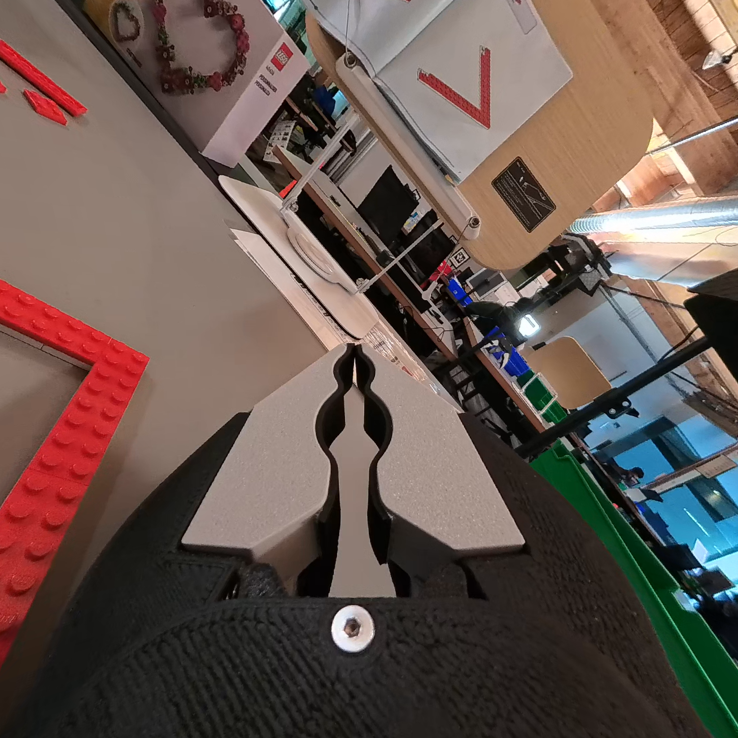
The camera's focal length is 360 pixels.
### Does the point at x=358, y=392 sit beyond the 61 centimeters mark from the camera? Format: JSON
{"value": false}

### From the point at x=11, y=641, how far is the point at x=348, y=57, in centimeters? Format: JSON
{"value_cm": 44.6}

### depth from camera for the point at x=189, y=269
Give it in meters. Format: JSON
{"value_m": 0.234}

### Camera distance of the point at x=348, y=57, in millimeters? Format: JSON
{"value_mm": 345}

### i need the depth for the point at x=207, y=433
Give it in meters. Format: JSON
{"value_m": 0.164}

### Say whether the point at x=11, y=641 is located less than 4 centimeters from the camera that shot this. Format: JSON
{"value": false}

